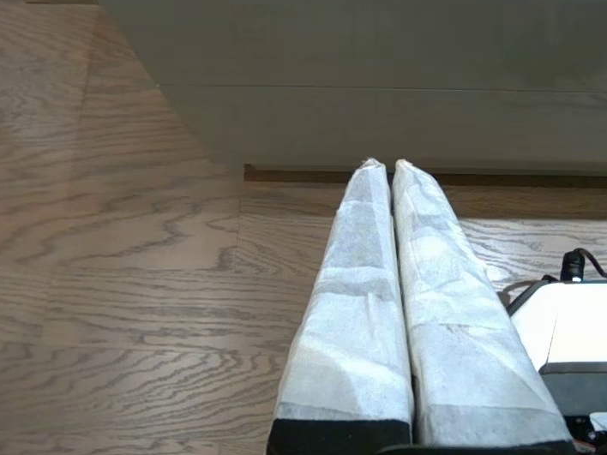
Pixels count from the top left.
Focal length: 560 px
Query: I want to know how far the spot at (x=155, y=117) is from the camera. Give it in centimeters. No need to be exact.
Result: 104
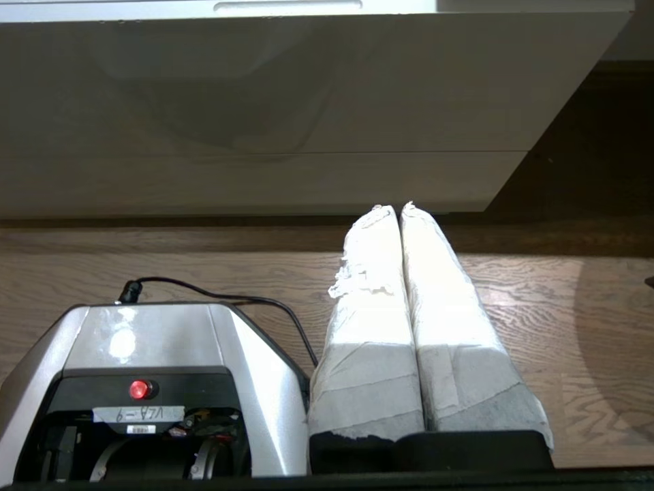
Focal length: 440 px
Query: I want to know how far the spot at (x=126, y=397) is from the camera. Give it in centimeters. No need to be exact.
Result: 63
